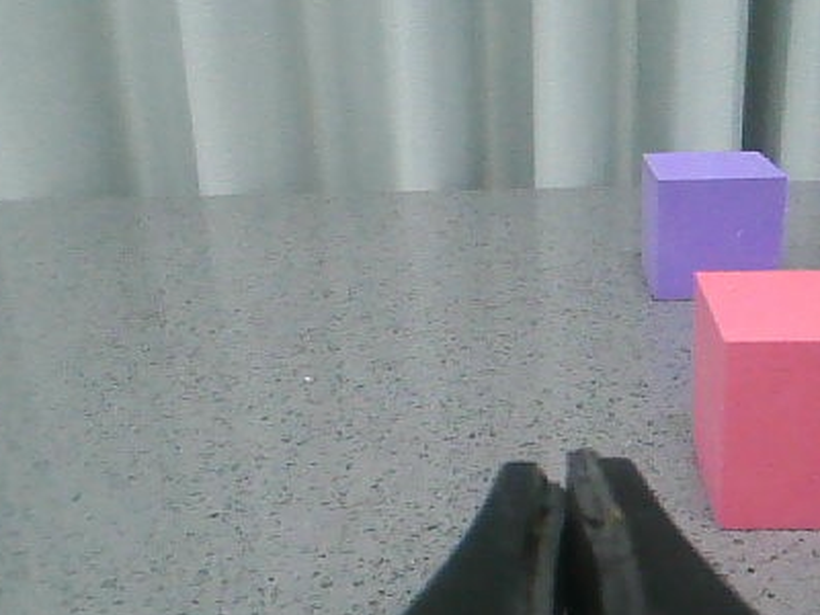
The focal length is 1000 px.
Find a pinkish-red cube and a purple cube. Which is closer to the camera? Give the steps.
Pinkish-red cube: pixel (816, 359), depth ~ 27.7 cm
Purple cube: pixel (712, 206), depth ~ 46.6 cm
Compare the depths: 27.7 < 46.6
Closer: pinkish-red cube
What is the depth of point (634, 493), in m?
0.11
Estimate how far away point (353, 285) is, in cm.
50.7
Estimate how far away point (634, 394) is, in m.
0.38
